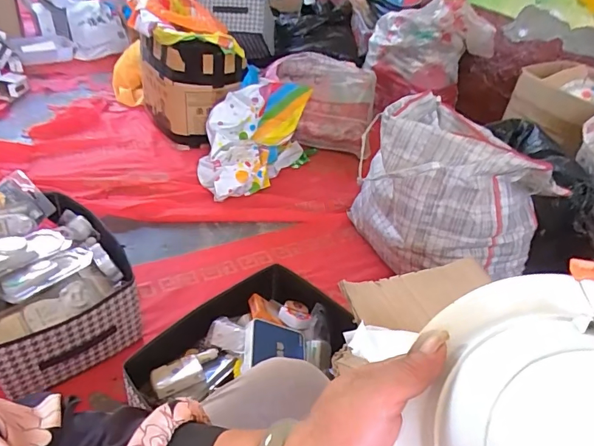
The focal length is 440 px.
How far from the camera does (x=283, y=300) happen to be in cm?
99.0

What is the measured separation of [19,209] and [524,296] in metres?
1.131

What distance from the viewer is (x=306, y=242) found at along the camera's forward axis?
1444mm

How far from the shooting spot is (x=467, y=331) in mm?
260

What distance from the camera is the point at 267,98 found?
71.60 inches

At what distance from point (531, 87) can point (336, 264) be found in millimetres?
1020

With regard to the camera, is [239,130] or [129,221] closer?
[129,221]

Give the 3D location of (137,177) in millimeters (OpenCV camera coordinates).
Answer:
(-559, -155, 1556)

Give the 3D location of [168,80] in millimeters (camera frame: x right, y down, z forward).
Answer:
(-494, -546, 1737)

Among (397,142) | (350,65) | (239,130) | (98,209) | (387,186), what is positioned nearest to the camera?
(397,142)

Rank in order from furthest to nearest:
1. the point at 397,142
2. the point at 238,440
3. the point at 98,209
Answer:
the point at 98,209 → the point at 397,142 → the point at 238,440

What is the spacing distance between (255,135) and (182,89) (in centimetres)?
32.6

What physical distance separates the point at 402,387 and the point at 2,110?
228.3 centimetres

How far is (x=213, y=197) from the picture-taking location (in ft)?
4.856

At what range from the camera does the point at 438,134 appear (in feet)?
3.350

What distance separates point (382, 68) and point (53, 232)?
60.84 inches

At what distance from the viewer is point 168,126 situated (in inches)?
71.78

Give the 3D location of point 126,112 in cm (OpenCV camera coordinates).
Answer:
(-80.1, -51.3, 211.3)

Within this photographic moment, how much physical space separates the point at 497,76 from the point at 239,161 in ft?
4.489

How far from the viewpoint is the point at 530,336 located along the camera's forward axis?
0.243 meters

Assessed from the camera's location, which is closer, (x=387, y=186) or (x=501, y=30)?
(x=387, y=186)

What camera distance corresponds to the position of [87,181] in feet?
4.950

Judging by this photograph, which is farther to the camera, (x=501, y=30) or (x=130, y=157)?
(x=501, y=30)
